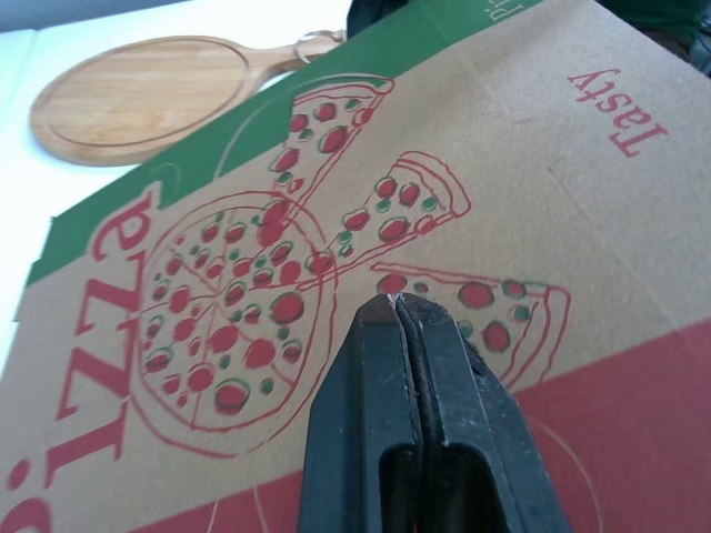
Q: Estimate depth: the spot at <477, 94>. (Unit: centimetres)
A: ~13.8 centimetres
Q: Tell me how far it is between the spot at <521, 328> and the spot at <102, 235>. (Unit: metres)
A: ~0.182 metres
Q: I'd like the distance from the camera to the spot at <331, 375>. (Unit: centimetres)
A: ~7.6 centimetres
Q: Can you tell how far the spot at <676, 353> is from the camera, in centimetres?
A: ~7.8 centimetres
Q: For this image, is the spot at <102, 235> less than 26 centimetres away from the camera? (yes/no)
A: Yes
